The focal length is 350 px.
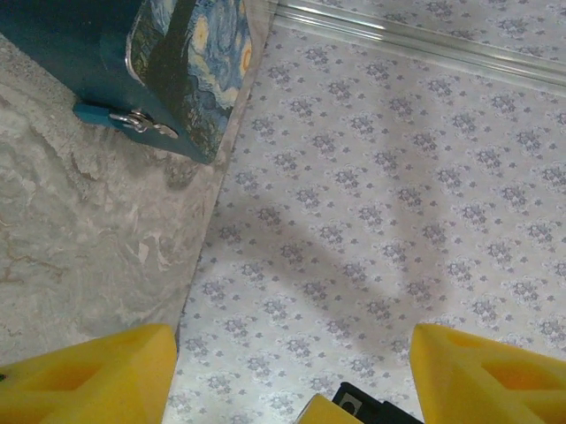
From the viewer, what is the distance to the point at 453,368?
0.07 m

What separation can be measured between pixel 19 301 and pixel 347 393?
0.23m

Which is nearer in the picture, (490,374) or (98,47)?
(490,374)

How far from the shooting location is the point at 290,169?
2.327 ft

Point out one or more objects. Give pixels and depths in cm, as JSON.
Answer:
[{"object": "padlock", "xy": [134, 121], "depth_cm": 24.2}]

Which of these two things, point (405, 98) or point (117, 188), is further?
point (405, 98)

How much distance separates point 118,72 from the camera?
0.17 m

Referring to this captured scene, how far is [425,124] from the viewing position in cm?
70.2

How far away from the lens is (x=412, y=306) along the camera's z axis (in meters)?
0.68

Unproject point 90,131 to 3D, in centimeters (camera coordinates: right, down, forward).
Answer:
(-14.9, -6.2, 26.1)

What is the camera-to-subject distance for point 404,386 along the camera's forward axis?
66.8 cm

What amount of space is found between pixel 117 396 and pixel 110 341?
0.056 ft

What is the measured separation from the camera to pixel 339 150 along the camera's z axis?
707 millimetres

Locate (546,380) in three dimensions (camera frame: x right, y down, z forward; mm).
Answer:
(49, 31, 64)

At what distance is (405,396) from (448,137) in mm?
519

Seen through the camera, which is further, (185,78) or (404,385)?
(404,385)

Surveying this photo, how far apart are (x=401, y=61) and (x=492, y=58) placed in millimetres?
172

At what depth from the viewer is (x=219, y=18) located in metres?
0.25
